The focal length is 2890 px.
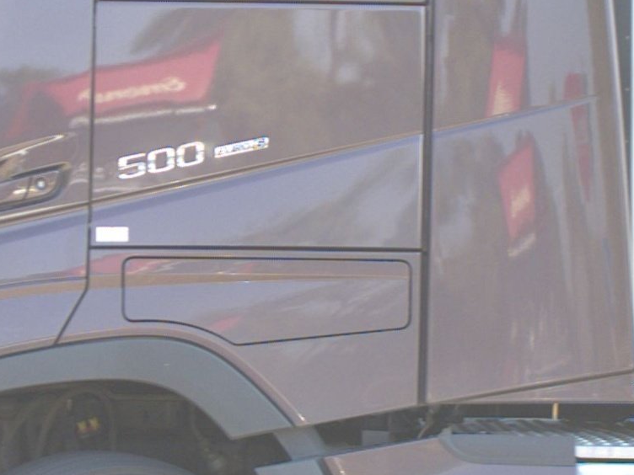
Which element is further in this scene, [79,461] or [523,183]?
[79,461]

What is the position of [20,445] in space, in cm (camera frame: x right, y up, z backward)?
(-79, -56, -771)

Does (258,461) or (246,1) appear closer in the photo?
(246,1)

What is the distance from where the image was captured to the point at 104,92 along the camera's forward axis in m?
7.09

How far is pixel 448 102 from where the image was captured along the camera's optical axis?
23.5 feet

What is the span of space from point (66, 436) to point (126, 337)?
28.5 inches

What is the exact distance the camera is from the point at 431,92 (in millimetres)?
7135

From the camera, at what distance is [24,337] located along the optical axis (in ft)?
23.2

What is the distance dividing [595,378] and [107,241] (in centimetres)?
125

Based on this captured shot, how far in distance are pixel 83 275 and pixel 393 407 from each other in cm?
83

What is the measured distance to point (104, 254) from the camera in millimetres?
7091

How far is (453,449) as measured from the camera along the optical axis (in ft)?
23.3

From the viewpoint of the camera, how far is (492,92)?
7.15 metres

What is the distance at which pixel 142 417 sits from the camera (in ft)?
25.1

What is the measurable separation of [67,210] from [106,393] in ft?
1.53

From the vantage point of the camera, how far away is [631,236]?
23.5ft

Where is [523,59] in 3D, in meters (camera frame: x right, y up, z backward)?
(0.50, 0.43, -7.11)

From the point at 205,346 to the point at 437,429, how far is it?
0.61m

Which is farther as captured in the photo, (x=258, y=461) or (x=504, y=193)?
(x=258, y=461)

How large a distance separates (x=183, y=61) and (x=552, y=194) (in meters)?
0.96

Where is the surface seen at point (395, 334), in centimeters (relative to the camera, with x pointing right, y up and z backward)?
(19, -24, -710)
